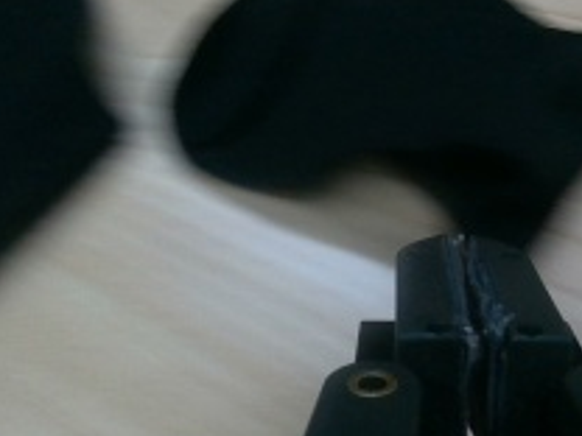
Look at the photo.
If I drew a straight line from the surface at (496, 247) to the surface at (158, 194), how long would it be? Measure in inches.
4.2 in
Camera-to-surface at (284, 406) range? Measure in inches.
5.6 in
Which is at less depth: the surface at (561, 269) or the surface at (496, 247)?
the surface at (496, 247)
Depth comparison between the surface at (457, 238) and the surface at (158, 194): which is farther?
the surface at (158, 194)
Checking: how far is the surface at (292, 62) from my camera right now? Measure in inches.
7.1 in
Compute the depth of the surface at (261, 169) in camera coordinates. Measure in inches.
6.8 in
